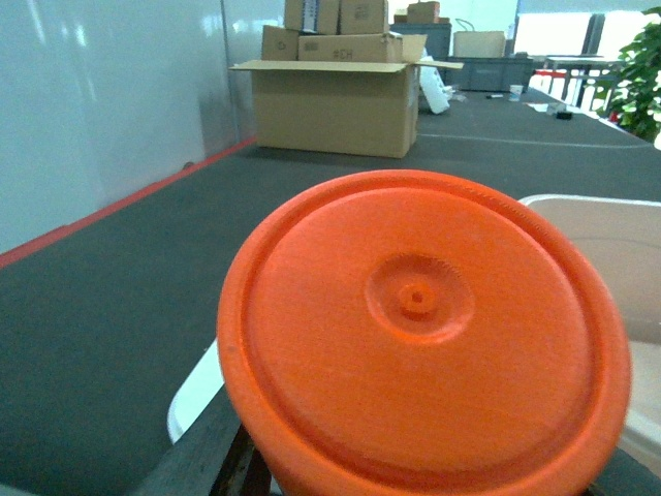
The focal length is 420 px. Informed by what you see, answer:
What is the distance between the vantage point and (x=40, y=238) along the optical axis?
29.03 inches

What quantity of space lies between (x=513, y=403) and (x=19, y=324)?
613mm

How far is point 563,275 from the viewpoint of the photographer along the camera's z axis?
0.064 meters

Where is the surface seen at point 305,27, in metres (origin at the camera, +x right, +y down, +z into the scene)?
(-0.088, -0.640, 1.156)

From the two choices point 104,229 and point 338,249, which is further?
point 104,229

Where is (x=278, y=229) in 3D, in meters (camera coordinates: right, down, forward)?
(-0.009, -0.004, 0.066)

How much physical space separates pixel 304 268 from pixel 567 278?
1.61 inches

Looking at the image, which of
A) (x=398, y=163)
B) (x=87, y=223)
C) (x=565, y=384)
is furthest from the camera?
(x=398, y=163)

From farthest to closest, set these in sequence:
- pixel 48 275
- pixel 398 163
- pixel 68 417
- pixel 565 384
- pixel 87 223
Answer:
pixel 398 163, pixel 87 223, pixel 48 275, pixel 68 417, pixel 565 384

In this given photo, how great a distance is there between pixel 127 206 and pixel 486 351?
0.923m

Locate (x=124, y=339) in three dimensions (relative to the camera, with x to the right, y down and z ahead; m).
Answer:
(-0.246, 0.097, 0.479)

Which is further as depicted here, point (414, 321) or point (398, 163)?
point (398, 163)

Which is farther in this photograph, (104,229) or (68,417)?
(104,229)

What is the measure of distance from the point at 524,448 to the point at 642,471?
0.93 inches

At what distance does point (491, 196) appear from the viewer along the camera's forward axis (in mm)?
68

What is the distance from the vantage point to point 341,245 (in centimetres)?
6.4

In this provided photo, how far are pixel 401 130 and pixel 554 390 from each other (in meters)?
1.141

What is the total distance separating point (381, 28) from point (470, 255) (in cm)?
120.7

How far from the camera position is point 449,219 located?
0.065 metres

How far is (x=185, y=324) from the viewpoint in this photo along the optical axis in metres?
0.502

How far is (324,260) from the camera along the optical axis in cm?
6.4

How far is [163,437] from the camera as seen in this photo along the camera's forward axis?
361mm

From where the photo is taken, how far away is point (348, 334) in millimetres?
62
